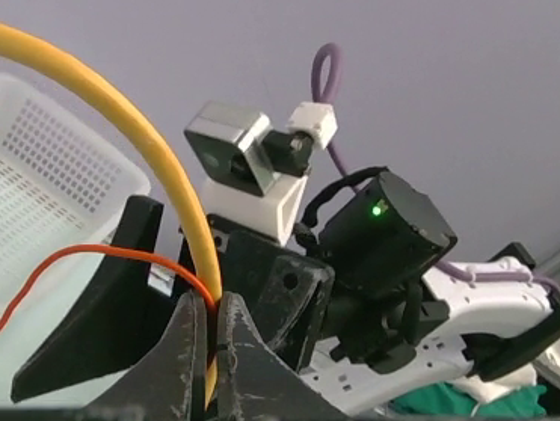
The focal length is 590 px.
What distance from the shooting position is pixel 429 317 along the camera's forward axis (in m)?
0.41

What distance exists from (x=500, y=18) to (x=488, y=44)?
0.094 ft

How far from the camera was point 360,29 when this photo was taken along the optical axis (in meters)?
0.70

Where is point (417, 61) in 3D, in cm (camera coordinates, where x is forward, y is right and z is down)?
(71.2, 15.8, -17.3)

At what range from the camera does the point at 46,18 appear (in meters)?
0.74

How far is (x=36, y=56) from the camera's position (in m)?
0.11

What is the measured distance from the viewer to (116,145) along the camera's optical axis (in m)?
0.81

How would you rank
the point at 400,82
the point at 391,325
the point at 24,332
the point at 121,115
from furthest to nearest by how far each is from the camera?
the point at 400,82 > the point at 24,332 > the point at 391,325 > the point at 121,115

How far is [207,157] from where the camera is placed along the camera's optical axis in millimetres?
298

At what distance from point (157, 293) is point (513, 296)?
0.32m

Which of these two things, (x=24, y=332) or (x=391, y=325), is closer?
(x=391, y=325)

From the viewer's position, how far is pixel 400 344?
395mm

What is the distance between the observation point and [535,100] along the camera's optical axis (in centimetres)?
72.0

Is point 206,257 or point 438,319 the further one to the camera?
point 438,319

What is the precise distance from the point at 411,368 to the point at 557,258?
346mm

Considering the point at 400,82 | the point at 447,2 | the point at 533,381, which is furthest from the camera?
the point at 533,381

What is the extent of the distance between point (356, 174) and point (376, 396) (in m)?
0.30

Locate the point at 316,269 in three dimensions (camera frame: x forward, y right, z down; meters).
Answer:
(0.265, 0.016, 0.026)

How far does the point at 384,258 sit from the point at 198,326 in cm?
23.1

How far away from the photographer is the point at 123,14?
2.374 feet

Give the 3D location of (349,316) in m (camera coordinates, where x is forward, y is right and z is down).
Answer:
(0.376, 0.043, 0.067)

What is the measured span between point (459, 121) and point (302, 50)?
0.684ft

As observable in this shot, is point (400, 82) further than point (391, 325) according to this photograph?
Yes
